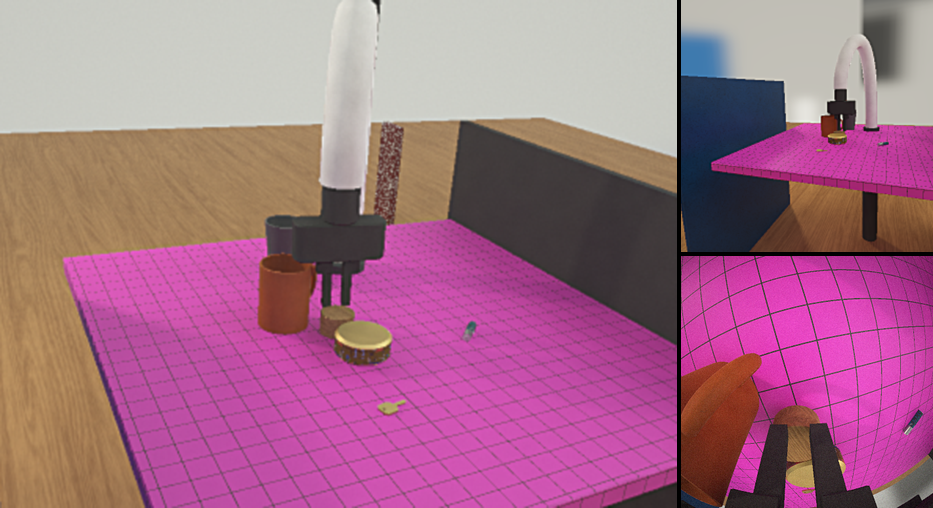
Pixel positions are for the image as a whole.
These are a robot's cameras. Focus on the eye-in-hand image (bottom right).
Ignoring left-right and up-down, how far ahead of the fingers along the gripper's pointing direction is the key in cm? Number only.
3.0

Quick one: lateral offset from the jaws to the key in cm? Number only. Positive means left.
-2.4

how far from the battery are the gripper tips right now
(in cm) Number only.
21.4

